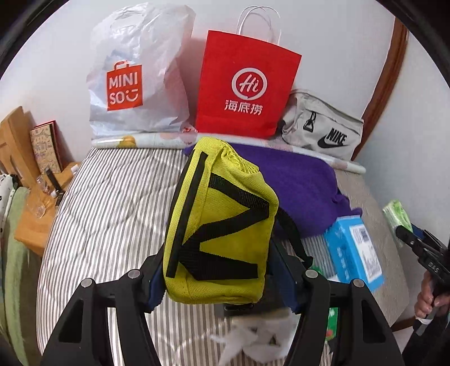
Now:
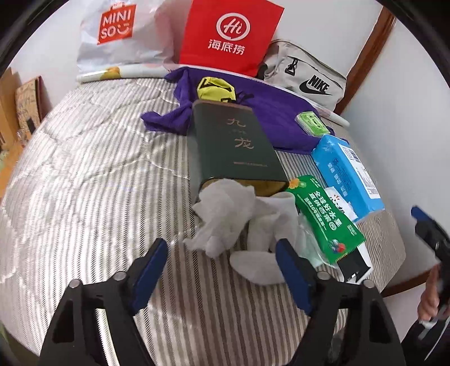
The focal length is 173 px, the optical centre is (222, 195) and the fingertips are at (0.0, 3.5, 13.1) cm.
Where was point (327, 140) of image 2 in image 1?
[339, 225]
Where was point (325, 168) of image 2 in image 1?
[334, 251]
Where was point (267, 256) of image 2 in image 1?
[267, 347]
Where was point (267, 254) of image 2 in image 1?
[267, 346]
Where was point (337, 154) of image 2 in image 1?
[346, 240]
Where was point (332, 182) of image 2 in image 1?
[338, 264]
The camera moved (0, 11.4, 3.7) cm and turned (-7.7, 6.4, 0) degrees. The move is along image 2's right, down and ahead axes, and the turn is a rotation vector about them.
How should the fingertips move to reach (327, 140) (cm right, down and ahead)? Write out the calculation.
In image 1: (339, 225)
Lens distortion: too large to triangulate
Depth by eye ≈ 24.8 cm
Right of the camera ≈ 18.3 cm
Down from the camera ≈ -9.6 cm
From the fingertips = (right, down, depth) - fingertips = (18.3, -9.6, 24.8) - (0.0, 3.5, 13.1) = (18.3, -13.1, 11.7) cm
Would the fingertips close on that exact spot? no
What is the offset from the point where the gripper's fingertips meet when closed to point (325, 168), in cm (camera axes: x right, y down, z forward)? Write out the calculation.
In image 1: (334, 251)
Lens distortion: too large to triangulate
Depth by eye ≈ 26.3 cm
Right of the camera ≈ 18.2 cm
Down from the camera ≈ -4.7 cm
From the fingertips = (right, down, depth) - fingertips = (18.2, -4.7, 26.3) - (0.0, 3.5, 13.1) = (18.2, -8.2, 13.2) cm
Would the fingertips close on that exact spot? no
